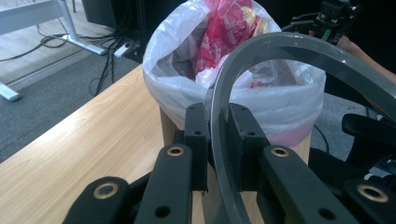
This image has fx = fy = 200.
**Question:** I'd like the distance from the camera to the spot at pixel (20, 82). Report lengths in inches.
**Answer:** about 58.6 in

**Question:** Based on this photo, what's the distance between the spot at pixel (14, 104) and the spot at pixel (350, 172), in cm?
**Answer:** about 183.1 cm

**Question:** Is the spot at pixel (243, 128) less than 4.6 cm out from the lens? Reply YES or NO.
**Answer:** NO

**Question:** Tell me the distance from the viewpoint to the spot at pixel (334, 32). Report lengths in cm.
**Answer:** about 41.7 cm

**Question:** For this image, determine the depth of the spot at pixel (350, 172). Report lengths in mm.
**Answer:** about 567 mm

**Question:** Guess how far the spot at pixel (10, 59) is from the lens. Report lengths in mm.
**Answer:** about 1666 mm

